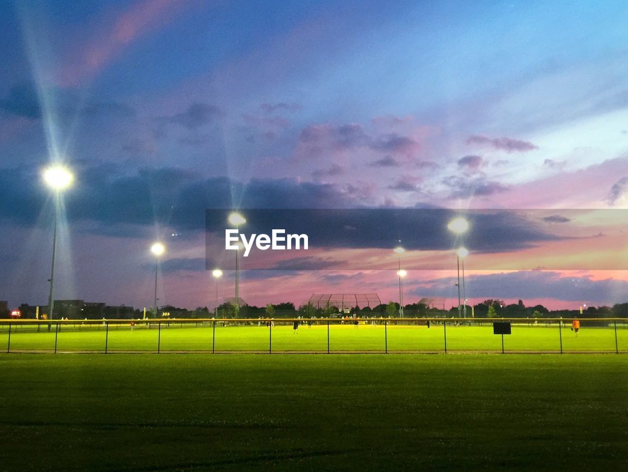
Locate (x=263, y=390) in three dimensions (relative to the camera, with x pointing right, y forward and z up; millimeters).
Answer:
(-1101, 12210, -3399)

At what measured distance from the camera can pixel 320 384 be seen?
13.2m

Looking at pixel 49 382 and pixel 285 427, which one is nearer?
pixel 285 427

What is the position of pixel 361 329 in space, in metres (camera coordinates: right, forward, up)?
(5.54, 64.35, -10.84)

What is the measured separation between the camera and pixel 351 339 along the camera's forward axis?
124 ft

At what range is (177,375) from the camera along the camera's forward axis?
15.2 meters

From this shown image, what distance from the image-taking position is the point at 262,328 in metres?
73.9

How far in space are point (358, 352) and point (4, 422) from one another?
17089 mm

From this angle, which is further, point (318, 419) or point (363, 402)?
point (363, 402)

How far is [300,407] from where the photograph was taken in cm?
999

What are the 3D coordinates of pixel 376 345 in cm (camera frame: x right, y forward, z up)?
(341, 3048, -602)

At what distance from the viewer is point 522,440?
24.4 feet

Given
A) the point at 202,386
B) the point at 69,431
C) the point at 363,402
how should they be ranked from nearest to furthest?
the point at 69,431 < the point at 363,402 < the point at 202,386

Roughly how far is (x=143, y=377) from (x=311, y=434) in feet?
27.4

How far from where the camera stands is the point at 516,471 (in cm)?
600

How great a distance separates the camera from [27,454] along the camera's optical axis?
22.4 ft

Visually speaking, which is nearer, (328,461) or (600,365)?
(328,461)

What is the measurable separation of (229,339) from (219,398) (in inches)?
1144

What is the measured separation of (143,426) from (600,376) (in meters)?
12.0

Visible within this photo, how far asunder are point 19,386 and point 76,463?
7.74 m

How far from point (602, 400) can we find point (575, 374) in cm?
485

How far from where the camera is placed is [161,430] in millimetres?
8100

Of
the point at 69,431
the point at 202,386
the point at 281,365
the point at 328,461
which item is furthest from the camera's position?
the point at 281,365
